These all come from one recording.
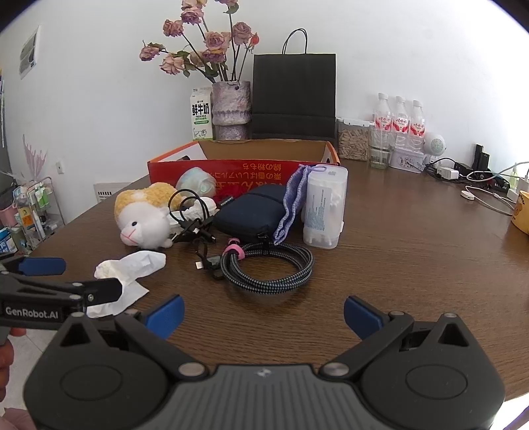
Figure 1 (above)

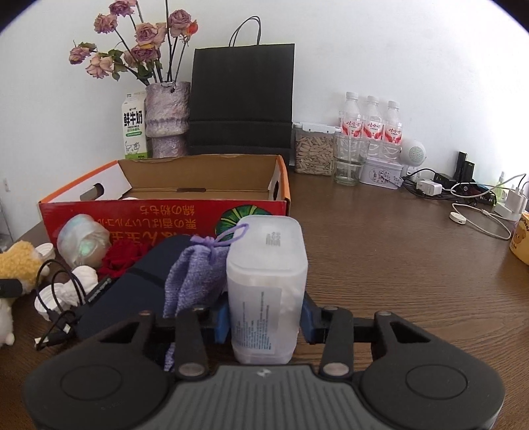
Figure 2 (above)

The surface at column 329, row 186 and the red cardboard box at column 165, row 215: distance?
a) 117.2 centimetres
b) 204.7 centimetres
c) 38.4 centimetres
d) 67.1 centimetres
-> c)
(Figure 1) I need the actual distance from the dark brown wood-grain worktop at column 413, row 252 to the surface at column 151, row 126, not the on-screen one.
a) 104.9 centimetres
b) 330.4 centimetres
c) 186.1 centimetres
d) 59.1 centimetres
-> a)
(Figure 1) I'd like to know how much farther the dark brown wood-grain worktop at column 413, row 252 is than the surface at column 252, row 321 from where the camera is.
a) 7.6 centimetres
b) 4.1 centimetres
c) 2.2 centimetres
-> a)
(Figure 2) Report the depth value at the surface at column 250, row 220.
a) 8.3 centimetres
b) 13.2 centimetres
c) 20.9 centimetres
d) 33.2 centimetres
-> b)
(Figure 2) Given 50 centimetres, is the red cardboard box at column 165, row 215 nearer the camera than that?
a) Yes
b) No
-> a)
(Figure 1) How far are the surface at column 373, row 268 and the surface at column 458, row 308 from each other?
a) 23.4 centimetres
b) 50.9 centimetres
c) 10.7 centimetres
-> c)
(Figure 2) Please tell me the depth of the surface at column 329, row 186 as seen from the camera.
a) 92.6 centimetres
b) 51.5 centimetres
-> b)
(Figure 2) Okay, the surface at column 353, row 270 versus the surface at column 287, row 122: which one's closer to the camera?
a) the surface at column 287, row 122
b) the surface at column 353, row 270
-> b)
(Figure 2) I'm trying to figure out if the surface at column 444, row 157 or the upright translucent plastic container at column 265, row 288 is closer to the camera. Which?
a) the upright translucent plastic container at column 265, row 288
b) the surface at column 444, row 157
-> a)
